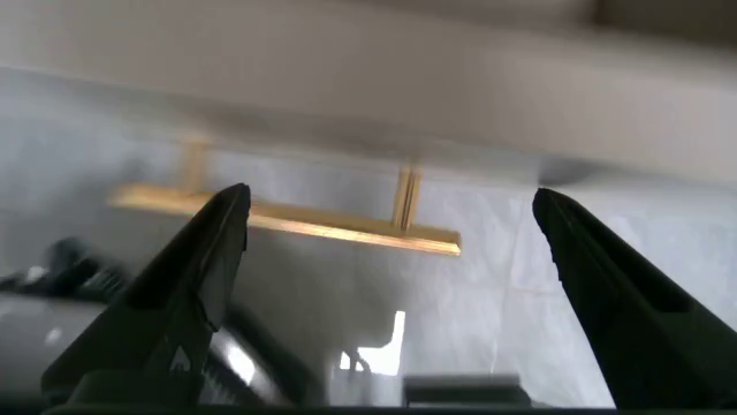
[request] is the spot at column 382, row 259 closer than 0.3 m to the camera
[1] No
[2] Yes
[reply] 1
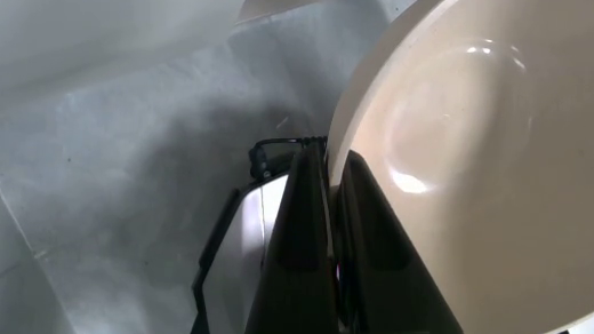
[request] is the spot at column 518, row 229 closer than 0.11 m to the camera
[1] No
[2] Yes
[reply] 1
